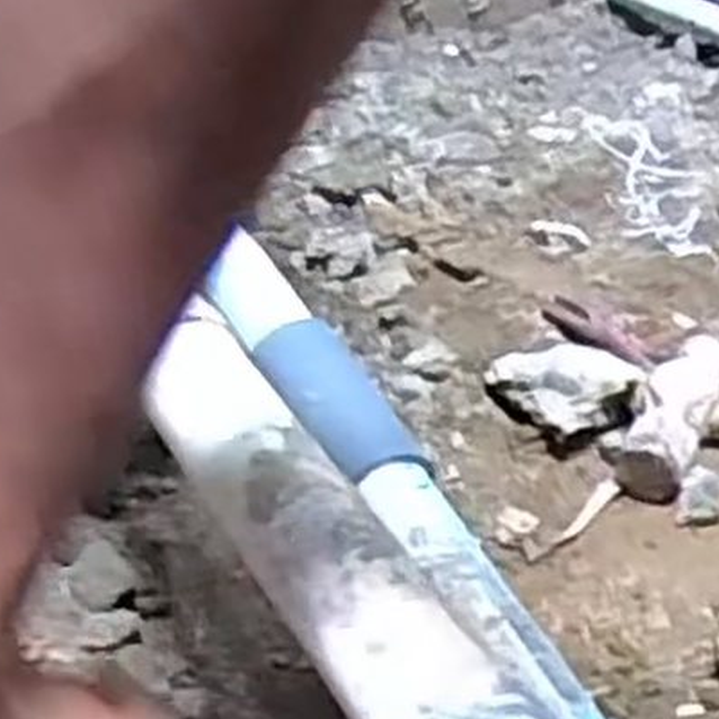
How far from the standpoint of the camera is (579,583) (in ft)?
2.15

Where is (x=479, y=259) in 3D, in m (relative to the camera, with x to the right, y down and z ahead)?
(0.072, -0.061, 0.861)

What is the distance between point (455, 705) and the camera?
14.27 inches

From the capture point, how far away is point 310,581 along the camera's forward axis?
0.41m

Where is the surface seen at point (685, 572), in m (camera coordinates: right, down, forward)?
(0.151, 0.099, 0.666)

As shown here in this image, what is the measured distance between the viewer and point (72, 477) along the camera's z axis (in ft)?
1.04

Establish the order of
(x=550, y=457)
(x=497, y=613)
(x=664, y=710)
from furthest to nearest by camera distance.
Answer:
(x=550, y=457) > (x=664, y=710) > (x=497, y=613)

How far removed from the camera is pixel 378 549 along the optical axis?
418 mm

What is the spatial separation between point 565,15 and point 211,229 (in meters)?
0.96

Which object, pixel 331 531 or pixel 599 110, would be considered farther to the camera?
pixel 599 110

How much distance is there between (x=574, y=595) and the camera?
0.65 meters

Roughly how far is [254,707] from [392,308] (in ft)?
0.96

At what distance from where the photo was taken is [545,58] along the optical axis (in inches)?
46.45

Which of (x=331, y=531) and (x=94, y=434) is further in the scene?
(x=331, y=531)

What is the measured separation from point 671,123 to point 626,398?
40.5 cm

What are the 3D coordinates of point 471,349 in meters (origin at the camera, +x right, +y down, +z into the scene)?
(0.061, -0.006, 0.778)

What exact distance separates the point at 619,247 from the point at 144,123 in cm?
67.2

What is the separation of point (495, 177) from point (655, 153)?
132 millimetres

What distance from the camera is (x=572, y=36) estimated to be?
47.38 inches

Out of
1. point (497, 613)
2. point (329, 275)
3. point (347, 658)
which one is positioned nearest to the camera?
point (347, 658)

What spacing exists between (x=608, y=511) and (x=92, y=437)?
0.43m

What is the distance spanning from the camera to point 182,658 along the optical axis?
1.929 feet
